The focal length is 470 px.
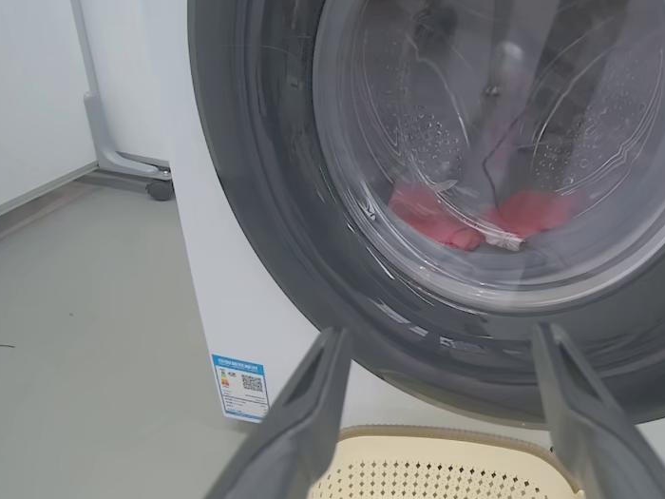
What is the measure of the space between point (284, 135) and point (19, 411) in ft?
1.559

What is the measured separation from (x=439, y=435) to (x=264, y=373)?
20.5cm

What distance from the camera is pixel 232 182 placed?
1.246 ft

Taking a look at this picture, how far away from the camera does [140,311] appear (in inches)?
29.46

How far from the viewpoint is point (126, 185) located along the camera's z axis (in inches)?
43.58

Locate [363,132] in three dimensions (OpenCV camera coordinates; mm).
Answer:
(26, -94, 383)

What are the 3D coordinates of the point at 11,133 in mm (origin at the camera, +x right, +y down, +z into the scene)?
(-571, -208, 978)

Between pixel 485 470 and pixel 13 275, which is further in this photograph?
pixel 13 275

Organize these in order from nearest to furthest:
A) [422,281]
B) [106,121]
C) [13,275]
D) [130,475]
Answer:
[422,281] < [130,475] < [13,275] < [106,121]

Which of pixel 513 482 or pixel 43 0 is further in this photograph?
pixel 43 0

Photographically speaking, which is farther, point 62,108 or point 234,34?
point 62,108

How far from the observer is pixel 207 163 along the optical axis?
405 mm

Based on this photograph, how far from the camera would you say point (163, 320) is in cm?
73.9

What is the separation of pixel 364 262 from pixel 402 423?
18.7 cm

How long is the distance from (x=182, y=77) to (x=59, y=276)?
53.9cm

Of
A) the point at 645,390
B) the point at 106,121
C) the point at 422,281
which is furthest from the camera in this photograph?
the point at 106,121

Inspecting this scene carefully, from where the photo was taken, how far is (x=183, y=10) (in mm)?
349

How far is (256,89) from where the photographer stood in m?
0.354

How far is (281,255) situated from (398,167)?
0.394 feet

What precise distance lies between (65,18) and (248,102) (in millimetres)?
859

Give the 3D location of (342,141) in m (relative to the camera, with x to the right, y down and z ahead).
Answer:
(0.010, -0.086, 0.383)

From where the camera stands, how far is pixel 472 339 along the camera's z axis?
35.0cm

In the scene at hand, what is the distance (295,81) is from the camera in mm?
357
